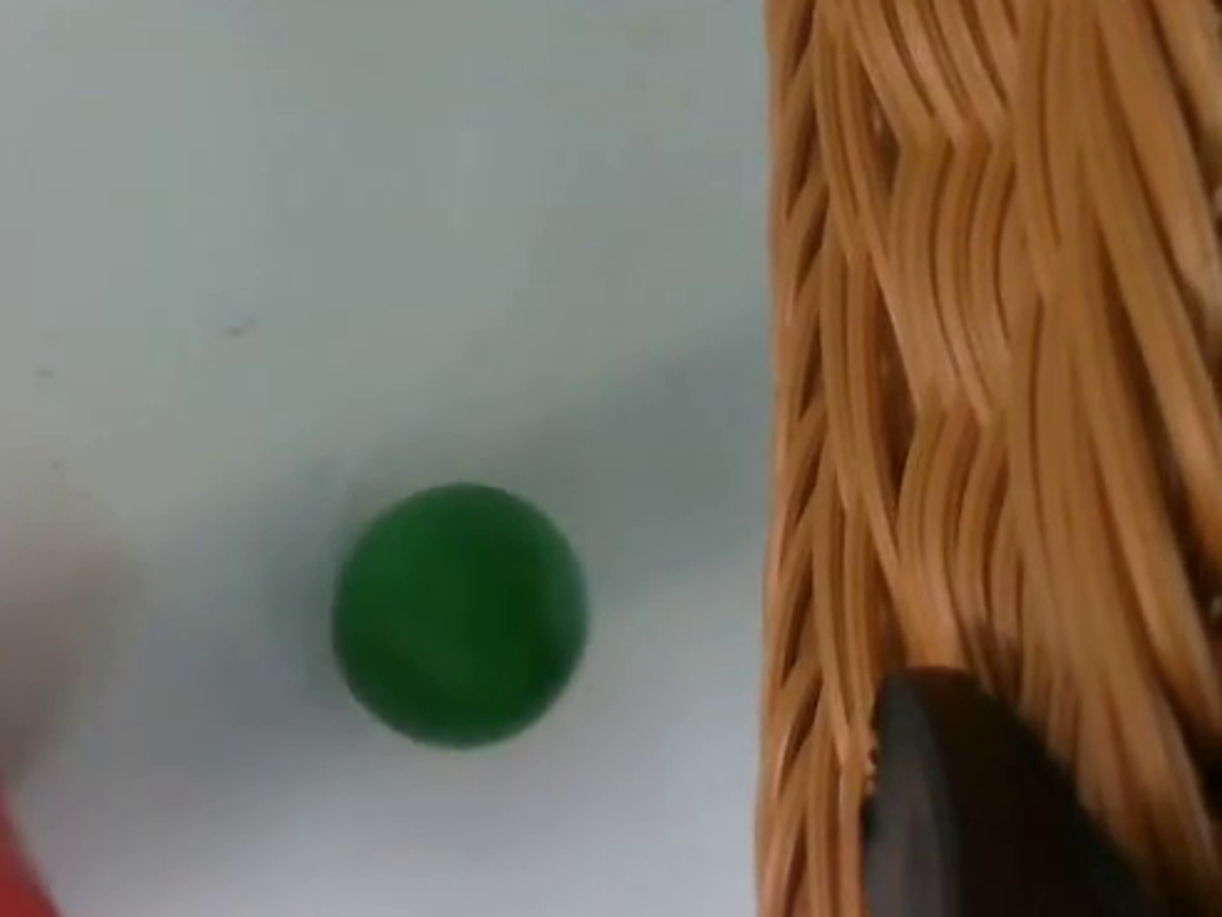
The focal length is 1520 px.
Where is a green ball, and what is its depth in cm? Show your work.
Location: (463, 595)
Endpoints: (388, 724), (532, 507)
Size in the image = sqrt((532 - 388)**2 + (724 - 507)**2) = 260 px
True size ~ 4.3 cm
Distance from the camera = focal length * true size / size in the image = 1520 * 4.3 / 260 = 25.1 cm
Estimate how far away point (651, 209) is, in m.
0.30
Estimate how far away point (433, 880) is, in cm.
29.1
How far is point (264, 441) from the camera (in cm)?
27.0
